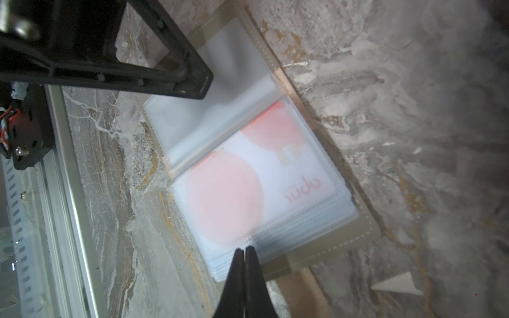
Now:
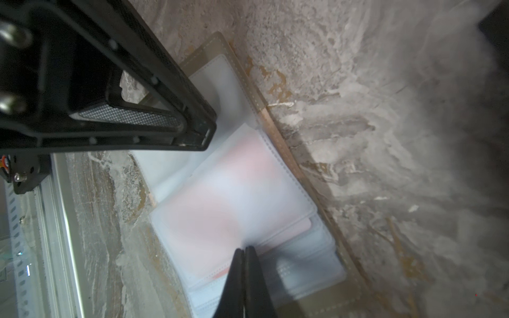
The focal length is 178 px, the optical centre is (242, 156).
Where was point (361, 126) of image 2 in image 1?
[371, 80]
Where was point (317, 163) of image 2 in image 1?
[330, 116]
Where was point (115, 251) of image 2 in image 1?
[126, 217]
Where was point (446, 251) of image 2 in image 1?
[446, 185]
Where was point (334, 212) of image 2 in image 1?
[345, 160]
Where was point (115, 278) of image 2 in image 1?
[125, 244]
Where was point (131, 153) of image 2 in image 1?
[142, 120]
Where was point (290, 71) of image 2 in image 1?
[304, 33]
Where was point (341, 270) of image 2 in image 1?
[354, 210]
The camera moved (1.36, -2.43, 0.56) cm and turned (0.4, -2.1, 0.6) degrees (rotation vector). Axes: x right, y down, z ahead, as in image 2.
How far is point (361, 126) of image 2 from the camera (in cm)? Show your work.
Same point in image 1: (371, 80)
Lens distortion: small
With the camera's turn undone = (371, 80) rotated by (-0.4, 2.1, -0.6) degrees = (380, 78)
Parallax in y = 78 - 126 = -48 px
Pixels from centre = 78 - 156 = -78 px
Depth = (focal length * move down - pixels from centre * move ahead) / parallax = (178 * (-2.43) - (-78) * 0.56) / (-48) = (-432.54 - (-43.68)) / (-48) = -388.86 / (-48) = 8.1 cm
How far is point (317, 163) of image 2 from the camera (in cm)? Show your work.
Same point in image 1: (330, 116)
Lens distortion: small
With the camera's turn undone = (330, 116) rotated by (-0.4, 2.1, -0.6) degrees = (338, 116)
Parallax in y = 116 - 163 = -47 px
Pixels from centre = 116 - 156 = -40 px
Depth = (focal length * move down - pixels from centre * move ahead) / parallax = (178 * (-2.43) - (-40) * 0.56) / (-47) = (-432.54 - (-22.4)) / (-47) = -410.14 / (-47) = 8.7 cm
